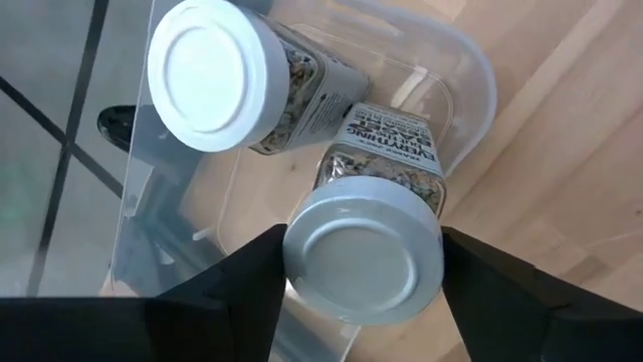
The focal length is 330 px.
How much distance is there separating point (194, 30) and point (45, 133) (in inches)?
82.93

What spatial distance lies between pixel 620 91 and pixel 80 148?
195.9 centimetres

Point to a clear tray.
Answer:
(457, 69)

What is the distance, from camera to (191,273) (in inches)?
9.49

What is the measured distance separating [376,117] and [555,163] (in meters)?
0.099

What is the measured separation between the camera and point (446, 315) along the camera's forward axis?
19.9 centimetres

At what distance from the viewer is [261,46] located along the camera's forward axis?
8.9 cm

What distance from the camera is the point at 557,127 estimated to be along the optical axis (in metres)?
0.158

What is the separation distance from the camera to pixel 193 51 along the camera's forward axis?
92mm

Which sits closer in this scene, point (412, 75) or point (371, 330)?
point (412, 75)

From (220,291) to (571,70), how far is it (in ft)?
0.584

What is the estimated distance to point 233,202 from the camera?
9.25 inches

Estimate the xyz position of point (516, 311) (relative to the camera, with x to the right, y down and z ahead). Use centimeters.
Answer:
(3.9, 2.6, 6.5)

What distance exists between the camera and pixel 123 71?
1.364 metres

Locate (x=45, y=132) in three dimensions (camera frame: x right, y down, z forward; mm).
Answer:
(-1431, -268, 1651)

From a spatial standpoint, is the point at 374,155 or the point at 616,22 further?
the point at 616,22

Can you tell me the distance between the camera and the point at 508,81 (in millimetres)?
161

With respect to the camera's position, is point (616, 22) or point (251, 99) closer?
point (251, 99)
